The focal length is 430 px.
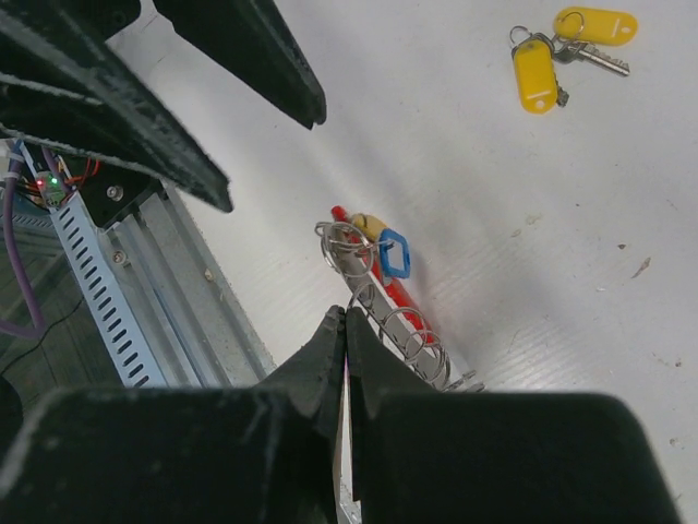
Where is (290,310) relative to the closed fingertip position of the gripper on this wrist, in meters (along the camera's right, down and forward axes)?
(-0.042, 0.016, 0.161)

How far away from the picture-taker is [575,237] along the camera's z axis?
0.26 meters

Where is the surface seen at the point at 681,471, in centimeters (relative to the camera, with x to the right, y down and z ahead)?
(18.2, 11.4, 23.2)

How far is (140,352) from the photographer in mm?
346

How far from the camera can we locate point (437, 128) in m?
0.29

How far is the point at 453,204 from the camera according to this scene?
28.5 cm

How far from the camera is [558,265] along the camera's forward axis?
0.26 meters

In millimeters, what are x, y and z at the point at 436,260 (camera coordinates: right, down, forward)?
(58, -3, 284)

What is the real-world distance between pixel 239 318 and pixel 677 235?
0.29m

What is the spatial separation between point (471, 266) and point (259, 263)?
0.509 ft

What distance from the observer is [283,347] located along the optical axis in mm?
308

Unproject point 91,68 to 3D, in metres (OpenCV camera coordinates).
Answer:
(-0.055, -0.042, 0.089)

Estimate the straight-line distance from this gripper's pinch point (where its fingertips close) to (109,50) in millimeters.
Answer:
100

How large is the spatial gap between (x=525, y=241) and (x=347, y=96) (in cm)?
16.6

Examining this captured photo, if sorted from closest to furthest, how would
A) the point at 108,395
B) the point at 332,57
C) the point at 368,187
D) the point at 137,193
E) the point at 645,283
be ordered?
the point at 108,395, the point at 645,283, the point at 368,187, the point at 332,57, the point at 137,193

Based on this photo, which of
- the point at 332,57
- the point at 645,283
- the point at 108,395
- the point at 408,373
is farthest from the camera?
the point at 332,57

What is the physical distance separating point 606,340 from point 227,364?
25.9 cm

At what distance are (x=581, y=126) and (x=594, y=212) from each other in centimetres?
5.6

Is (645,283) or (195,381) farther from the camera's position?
(195,381)

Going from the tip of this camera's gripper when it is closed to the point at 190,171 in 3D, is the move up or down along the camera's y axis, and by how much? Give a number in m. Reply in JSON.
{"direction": "up", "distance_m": 0.040}

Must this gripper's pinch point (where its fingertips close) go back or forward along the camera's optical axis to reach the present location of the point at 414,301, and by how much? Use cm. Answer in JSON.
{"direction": "forward", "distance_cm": 13.3}

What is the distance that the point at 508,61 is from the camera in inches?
11.21

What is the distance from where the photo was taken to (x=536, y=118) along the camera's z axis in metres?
0.28

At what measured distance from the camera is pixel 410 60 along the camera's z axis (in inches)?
12.02

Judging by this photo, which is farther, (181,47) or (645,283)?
(181,47)

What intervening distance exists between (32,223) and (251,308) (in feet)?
2.67
